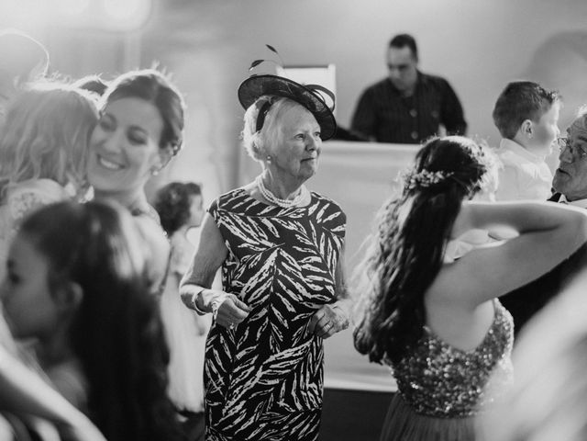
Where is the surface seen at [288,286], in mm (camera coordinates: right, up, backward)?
(-13, -173, -1635)

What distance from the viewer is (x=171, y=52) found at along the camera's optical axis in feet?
7.28

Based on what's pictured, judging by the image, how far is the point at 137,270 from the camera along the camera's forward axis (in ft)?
5.15

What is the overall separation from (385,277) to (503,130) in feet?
2.72

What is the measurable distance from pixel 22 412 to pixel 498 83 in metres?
2.04

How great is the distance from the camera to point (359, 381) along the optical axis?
2299 millimetres

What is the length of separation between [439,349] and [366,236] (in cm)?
90

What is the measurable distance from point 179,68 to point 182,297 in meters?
1.00

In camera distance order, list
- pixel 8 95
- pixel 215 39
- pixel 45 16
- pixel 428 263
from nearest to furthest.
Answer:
pixel 428 263, pixel 8 95, pixel 45 16, pixel 215 39

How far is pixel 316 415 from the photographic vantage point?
1.71 meters

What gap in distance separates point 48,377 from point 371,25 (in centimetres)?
175

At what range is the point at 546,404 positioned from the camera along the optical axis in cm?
169

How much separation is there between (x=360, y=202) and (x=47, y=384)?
1212mm

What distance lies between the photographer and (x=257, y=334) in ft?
5.42

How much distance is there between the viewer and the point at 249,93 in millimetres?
1716

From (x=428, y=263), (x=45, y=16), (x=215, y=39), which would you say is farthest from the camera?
(x=215, y=39)

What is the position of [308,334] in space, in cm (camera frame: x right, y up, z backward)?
(4, -31, -167)

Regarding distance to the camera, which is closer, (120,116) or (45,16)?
(120,116)

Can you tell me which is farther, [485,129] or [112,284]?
[485,129]

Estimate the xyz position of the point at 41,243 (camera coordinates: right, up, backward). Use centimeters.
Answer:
(-60, -5, -148)

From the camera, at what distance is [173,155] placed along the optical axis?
1670 mm

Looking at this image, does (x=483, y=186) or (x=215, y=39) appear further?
(x=215, y=39)

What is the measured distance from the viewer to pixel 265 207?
1.67m
